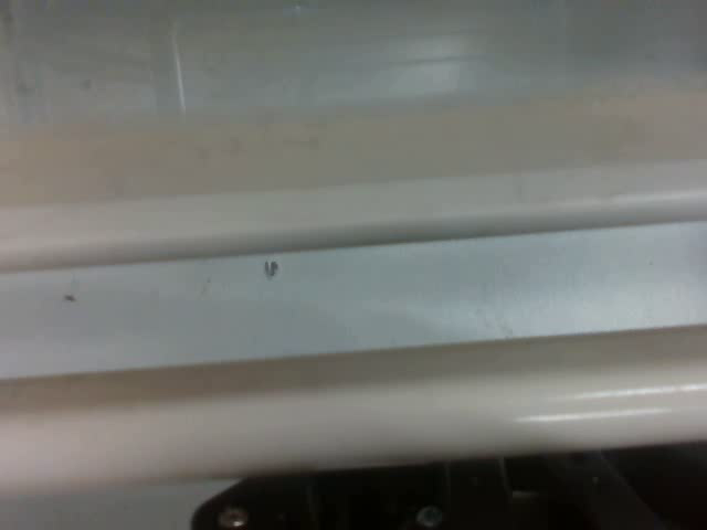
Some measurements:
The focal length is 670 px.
How much is the distance from the point at (482, 32) to the point at (176, 20) (cm)?
approx. 12.4 cm

Estimate depth: the point at (93, 49). [cm]
approx. 26.9 cm

At what distance from the camera does the point at (146, 94) appear (cm)?
approx. 27.0 cm

Depth reading at the point at (159, 62) (cm)?
approx. 27.0 cm

How far away from the viewer does the point at (482, 32) sit (cm)?
approx. 27.5 cm

distance camera the point at (176, 20)
[cm]
approx. 27.1 cm

Tell me the distance between the camera and the point at (277, 105). [cm]
approx. 27.1 cm

Estimate how far from the lens the point at (152, 361) is. [cm]
approx. 26.4 cm

